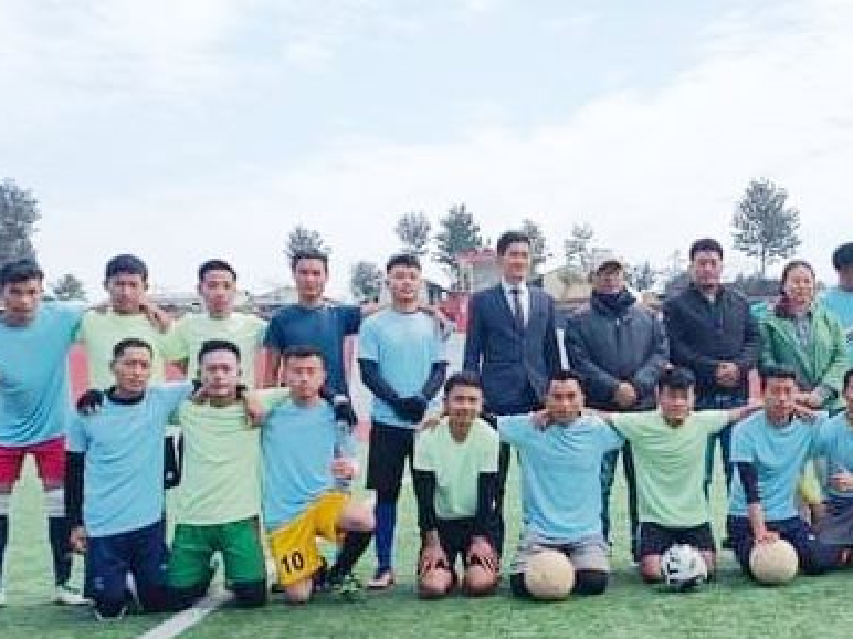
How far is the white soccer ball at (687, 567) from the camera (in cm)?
523.0
